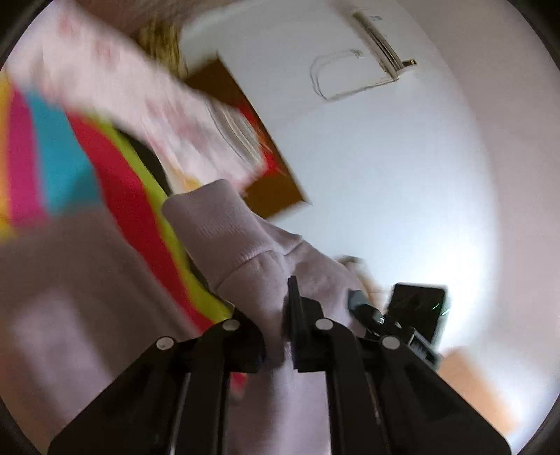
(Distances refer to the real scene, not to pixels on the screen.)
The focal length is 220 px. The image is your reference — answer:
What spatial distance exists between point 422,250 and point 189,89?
253.7 centimetres

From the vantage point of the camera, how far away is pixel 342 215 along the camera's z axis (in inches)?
65.97

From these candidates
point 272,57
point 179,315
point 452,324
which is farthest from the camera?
point 452,324

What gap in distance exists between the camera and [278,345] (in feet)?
0.29

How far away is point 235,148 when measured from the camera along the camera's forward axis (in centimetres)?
113.6

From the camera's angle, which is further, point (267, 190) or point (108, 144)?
point (267, 190)

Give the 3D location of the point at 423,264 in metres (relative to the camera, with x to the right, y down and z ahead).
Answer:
(1.439, 0.338, 1.795)

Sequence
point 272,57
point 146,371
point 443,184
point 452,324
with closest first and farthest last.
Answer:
1. point 146,371
2. point 272,57
3. point 443,184
4. point 452,324

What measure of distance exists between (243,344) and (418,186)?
204.3 cm

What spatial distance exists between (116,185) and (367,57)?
2.13 m

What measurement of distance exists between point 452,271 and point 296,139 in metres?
2.17

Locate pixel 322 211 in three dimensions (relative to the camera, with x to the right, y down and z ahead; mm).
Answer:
(339, -152, 1667)

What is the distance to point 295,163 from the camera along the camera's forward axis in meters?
1.58

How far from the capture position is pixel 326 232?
1.70 metres

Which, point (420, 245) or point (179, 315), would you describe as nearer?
point (179, 315)

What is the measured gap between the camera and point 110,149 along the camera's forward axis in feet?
0.65

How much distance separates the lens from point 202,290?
278 millimetres

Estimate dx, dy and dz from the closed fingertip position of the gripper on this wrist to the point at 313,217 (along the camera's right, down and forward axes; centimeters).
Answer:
(26.5, -14.0, 154.6)

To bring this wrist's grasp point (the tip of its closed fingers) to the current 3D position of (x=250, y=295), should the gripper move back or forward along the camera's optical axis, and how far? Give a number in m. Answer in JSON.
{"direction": "back", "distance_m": 0.035}

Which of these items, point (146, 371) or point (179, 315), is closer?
point (146, 371)

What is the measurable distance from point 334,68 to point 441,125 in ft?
3.86

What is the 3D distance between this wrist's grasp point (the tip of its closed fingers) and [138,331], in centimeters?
12.7

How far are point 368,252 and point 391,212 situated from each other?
0.40m

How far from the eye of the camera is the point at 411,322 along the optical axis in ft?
0.68

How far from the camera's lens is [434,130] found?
1.50m

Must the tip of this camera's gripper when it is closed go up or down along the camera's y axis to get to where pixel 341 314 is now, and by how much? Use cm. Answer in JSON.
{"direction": "down", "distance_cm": 3.4}

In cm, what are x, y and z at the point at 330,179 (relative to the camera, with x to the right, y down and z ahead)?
(40.1, -39.9, 161.3)
